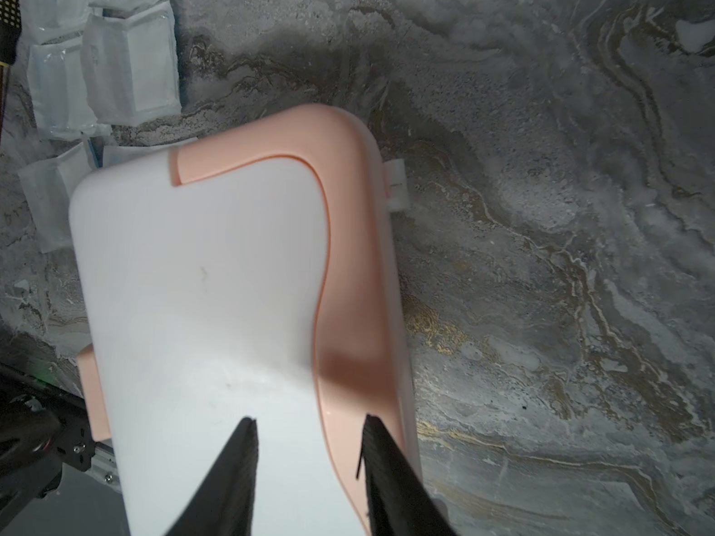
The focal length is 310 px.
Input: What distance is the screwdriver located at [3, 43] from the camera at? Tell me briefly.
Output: I'd estimate 28.6 centimeters.
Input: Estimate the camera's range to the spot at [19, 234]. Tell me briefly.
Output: It's 32.2 centimeters away.
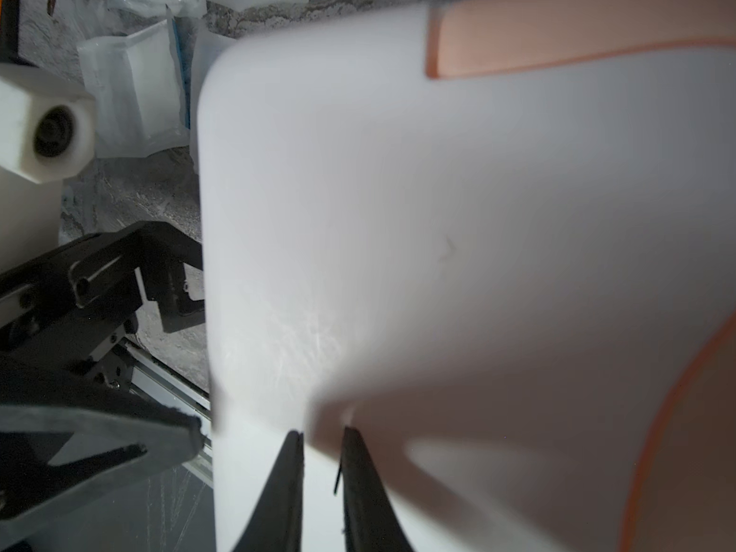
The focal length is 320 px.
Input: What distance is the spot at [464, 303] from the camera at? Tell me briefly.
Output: I'd estimate 8.0 centimeters.
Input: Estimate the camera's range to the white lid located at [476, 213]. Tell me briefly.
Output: It's 7.4 centimeters away.
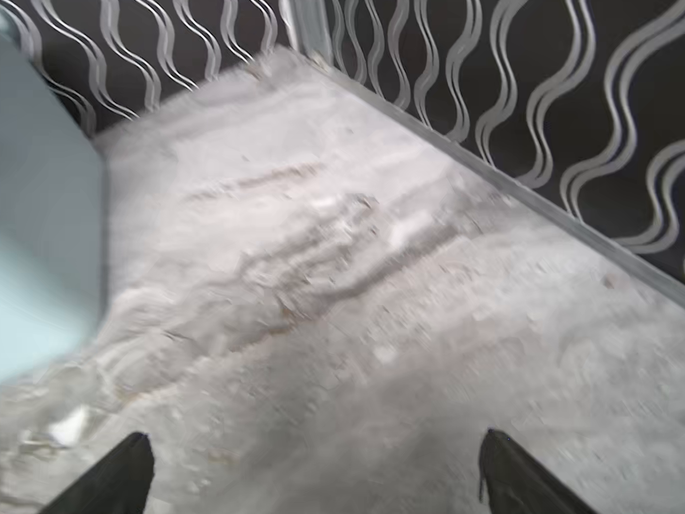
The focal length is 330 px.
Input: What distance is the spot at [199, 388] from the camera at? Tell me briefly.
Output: I'd estimate 17.8 centimeters.
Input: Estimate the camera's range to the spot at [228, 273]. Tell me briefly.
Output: It's 22.4 centimeters away.
